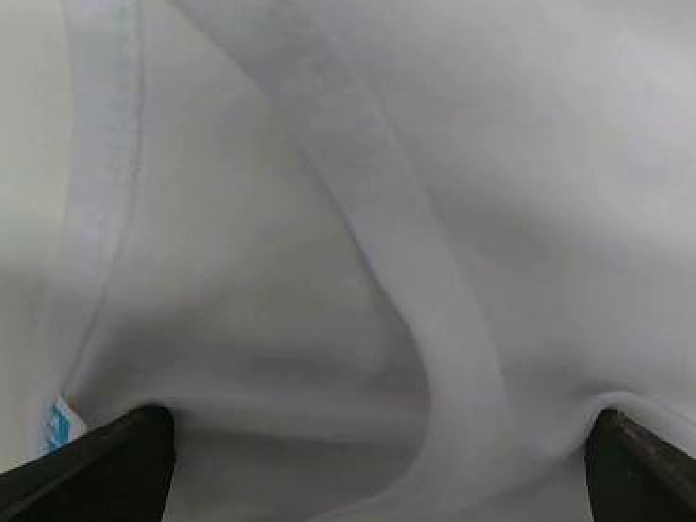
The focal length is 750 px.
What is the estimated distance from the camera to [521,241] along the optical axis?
0.140 meters

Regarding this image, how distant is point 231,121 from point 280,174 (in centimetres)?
1.3

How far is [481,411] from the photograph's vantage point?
0.461ft

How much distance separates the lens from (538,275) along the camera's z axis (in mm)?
141

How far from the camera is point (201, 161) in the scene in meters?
0.141

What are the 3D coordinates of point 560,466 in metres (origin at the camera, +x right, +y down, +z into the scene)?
(0.043, 0.041, 0.144)

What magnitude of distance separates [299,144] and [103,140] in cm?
3.6

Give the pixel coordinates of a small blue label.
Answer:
[57, 430]

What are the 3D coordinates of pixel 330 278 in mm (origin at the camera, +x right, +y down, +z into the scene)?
(-3, 4, 141)

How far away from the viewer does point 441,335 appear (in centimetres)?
14.0

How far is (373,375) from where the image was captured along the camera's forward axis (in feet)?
0.469

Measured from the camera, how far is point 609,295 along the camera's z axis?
141mm

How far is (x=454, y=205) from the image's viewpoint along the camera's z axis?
0.140m

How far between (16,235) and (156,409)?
0.043 meters

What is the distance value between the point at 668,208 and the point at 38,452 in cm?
13.5
